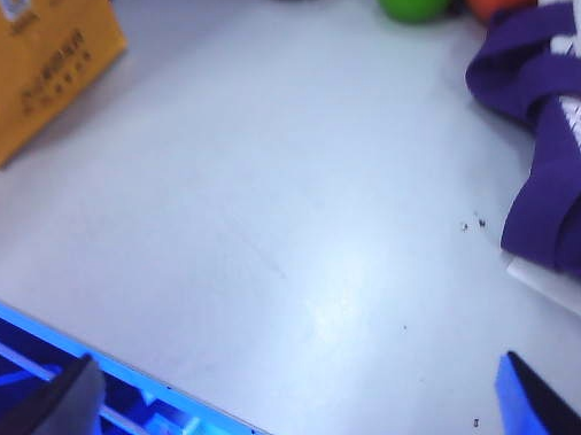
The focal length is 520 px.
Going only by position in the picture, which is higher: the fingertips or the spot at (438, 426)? the fingertips
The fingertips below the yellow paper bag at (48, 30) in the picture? yes
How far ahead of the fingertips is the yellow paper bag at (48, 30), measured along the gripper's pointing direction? 10.4 inches
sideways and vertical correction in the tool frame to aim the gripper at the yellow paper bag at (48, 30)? 7.5 inches left, then 1.0 inches down
